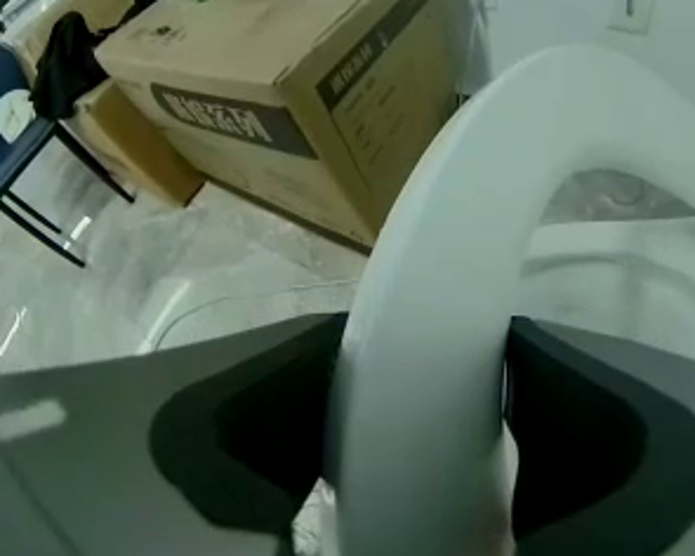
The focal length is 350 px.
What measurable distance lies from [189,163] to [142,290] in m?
0.42

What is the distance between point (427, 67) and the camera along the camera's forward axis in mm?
629

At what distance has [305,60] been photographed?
0.40 meters

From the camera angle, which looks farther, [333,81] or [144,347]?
[144,347]

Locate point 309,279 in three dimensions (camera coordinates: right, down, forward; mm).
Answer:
(-92, 4, 916)

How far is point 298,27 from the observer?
0.43 meters

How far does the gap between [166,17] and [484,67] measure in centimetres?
81.5

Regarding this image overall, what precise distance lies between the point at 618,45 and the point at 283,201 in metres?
0.87

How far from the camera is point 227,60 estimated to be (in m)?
0.46

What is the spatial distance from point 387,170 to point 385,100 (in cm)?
14.6

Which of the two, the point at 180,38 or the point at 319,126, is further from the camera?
the point at 180,38

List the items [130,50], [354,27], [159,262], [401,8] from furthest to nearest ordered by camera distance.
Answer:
1. [159,262]
2. [130,50]
3. [401,8]
4. [354,27]

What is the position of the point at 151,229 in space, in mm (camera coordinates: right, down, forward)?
(-668, -129, 1208)

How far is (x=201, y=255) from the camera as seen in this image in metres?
1.08

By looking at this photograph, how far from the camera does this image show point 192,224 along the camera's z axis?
1.14 metres

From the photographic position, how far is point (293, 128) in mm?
462

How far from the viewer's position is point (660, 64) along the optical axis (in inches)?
17.96
